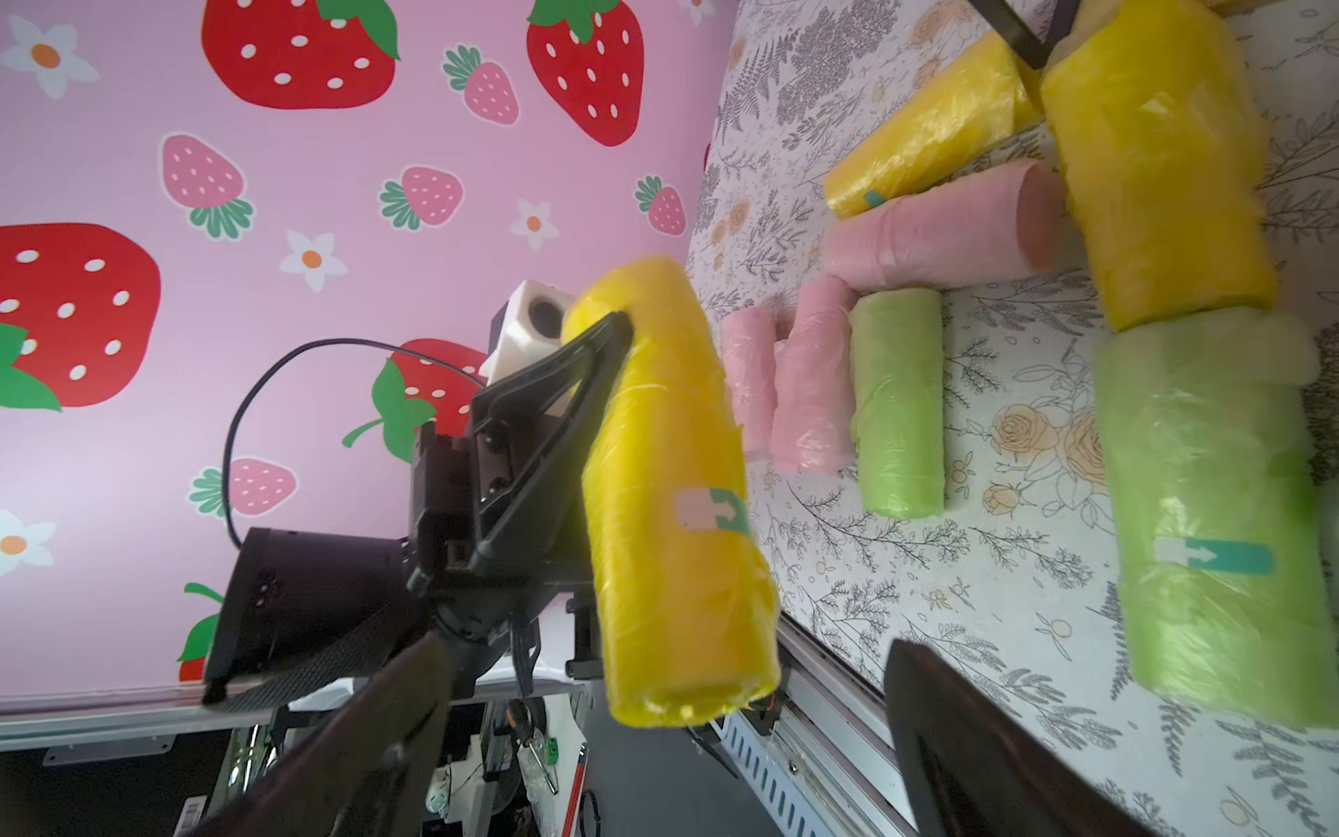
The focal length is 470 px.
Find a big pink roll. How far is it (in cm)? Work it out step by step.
Position in the image: (978, 231)
Edges: (932, 189), (961, 286)
Span in pixels = √((961 − 932)² + (286 − 189)²) = 101 px
True span ≈ 5.9 cm
Depth = focal length × true span / span in pixels = 470 × 5.9 / 101 = 27.5 cm
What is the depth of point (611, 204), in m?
0.675
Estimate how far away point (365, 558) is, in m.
0.197
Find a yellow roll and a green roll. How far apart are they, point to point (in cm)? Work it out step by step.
Yellow roll: at (685, 594), depth ≈ 10.7 cm
Green roll: at (895, 318), depth ≈ 30.5 cm
Gap across the image ≈ 17.5 cm
Depth gap = 30.5 − 10.7 = 19.8 cm
Straight-line distance = √(gap across the image² + depth gap²) = √(17.5² + 19.8²) = 26.4 cm
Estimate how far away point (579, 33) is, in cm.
62.3
